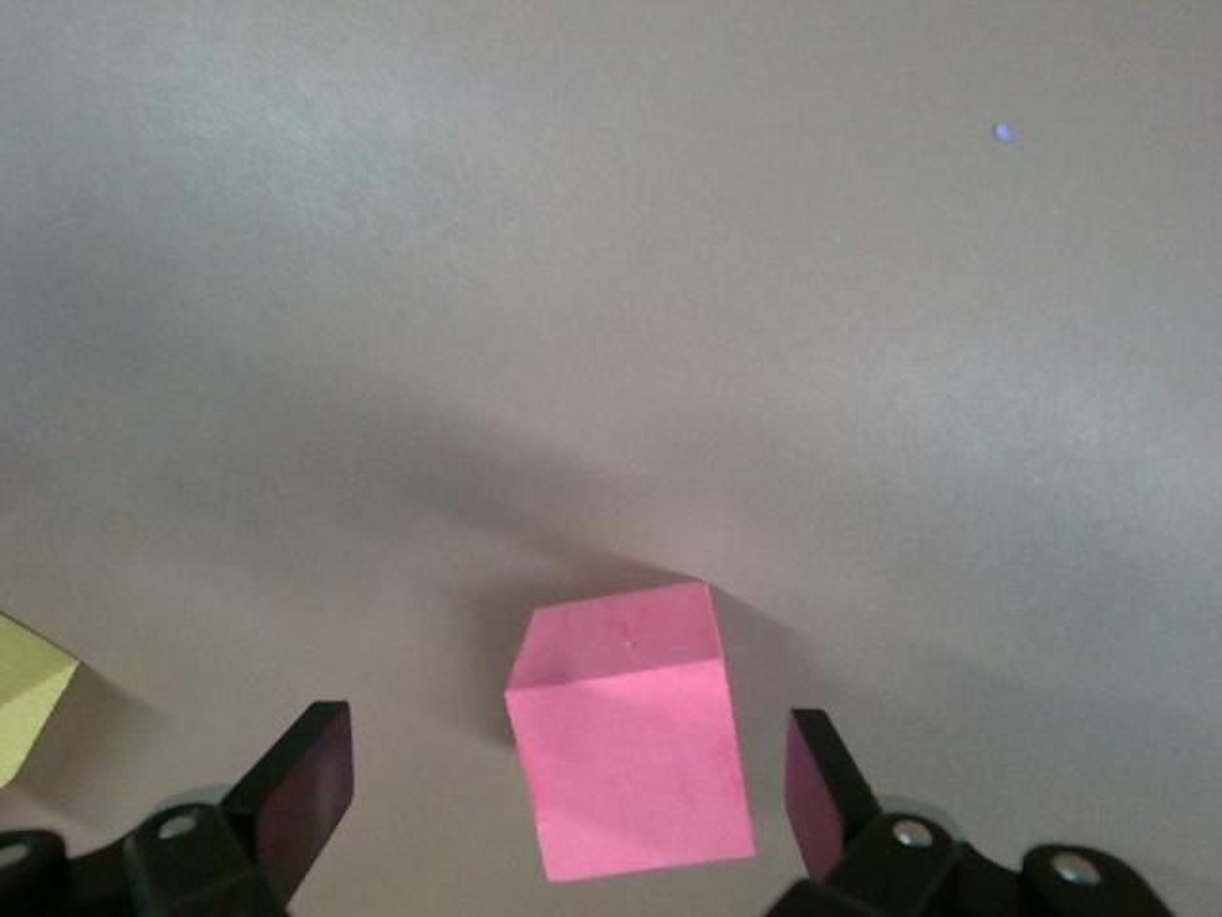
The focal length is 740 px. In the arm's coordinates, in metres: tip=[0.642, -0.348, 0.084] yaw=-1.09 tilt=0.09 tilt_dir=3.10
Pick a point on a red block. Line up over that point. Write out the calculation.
Red block: pixel (631, 734)
Going straight down, the gripper lands at: (585, 672)
Error right in the image ≈ 0.012 m
Error up in the image ≈ -0.015 m
Image right, in the arm's axes = (cos(yaw), sin(yaw)) = (cos(-1.09), sin(-1.09)) = (0.462, -0.887)
Image up, in the arm's axes = (-sin(yaw), cos(yaw)) = (0.887, 0.462)
Move = error right · image right + error up · image up = 0.012 · (0.462, -0.887) + (-0.015) · (0.887, 0.462) = (-0.008, -0.018) m
Target = tip + move = (0.642, -0.348) + (-0.008, -0.018) = (0.634, -0.366) m
Length of the move = √((-0.008)² + (-0.018)²) = 0.01970 m
Lined up to begin with (within 0.02 m)? 0.01970 < 0.02, so yes
